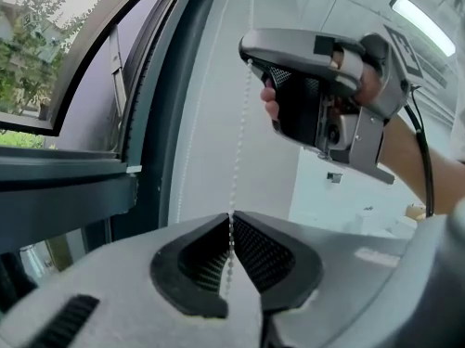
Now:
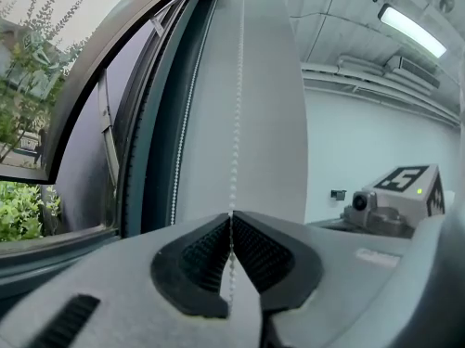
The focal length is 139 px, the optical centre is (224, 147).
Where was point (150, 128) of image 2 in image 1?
[159, 63]
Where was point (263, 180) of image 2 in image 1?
[260, 115]
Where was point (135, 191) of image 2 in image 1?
[140, 116]
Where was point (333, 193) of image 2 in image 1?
[330, 175]
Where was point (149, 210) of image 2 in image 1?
[151, 140]
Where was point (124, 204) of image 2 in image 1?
[129, 128]
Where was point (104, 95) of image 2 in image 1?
[115, 43]
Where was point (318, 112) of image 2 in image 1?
hidden
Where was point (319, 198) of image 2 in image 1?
[316, 178]
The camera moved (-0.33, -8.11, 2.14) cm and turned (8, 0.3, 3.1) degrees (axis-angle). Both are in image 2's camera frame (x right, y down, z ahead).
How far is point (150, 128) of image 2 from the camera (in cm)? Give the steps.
In image 1: (159, 63)
Lens distortion: too large to triangulate
Depth by eye ≈ 21.3 cm
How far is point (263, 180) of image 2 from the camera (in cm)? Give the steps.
In image 1: (260, 115)
Lens distortion: small
With the camera's turn undone = (260, 115) rotated by (-8, -0.3, -3.1) degrees = (257, 133)
Parallax in y = 133 - 180 = -47 px
Pixels from centre = 133 - 147 = -14 px
Depth = (focal length × move down - pixels from centre × move ahead) / parallax = (139 × (-8.11) - (-14) × 2.14) / (-47) = (-1127.29 - (-29.96)) / (-47) = -1097.33 / (-47) = 23.3 cm
